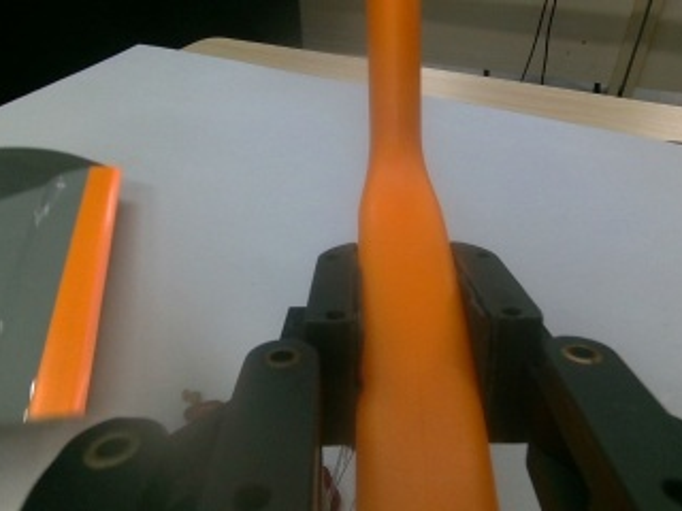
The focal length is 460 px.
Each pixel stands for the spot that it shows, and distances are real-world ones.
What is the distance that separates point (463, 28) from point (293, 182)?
1243mm

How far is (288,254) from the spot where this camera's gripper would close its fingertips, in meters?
0.144

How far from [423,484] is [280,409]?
2.5 centimetres

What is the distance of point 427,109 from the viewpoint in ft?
1.158

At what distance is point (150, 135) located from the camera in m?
0.369

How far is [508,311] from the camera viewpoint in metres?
0.077

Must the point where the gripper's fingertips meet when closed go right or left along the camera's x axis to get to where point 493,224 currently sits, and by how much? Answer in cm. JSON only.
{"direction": "right", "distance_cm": 7.0}

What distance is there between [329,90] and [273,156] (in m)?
0.106

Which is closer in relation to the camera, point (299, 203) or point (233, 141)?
point (299, 203)

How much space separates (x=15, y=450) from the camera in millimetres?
183

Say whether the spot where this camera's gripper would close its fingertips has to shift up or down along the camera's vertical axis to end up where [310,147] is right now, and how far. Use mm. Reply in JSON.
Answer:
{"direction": "up", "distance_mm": 82}

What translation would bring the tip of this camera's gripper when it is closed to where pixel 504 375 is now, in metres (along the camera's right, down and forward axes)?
(0.013, 0.014, -0.036)

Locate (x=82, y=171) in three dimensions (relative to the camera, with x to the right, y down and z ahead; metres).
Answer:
(-0.167, -0.054, 0.305)

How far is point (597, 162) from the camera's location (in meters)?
0.281

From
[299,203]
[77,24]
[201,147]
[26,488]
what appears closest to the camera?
[26,488]

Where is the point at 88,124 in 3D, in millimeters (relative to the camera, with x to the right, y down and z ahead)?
(-211, -110, 395)

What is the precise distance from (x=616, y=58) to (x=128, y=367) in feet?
4.600

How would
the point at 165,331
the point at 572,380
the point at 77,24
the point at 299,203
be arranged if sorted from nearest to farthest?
the point at 572,380 → the point at 165,331 → the point at 299,203 → the point at 77,24

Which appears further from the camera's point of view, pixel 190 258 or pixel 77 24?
pixel 77 24

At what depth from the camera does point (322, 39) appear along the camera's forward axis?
157.5 cm

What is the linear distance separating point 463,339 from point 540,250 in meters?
0.168

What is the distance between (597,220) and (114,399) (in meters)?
0.251

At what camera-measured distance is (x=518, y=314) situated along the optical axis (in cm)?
7.6

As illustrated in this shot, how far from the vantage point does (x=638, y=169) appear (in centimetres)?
27.2

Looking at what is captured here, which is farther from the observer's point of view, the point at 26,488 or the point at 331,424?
the point at 26,488

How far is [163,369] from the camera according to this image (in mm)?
203

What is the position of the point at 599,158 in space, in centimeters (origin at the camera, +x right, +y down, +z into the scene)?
(16.4, -6.1, 28.4)
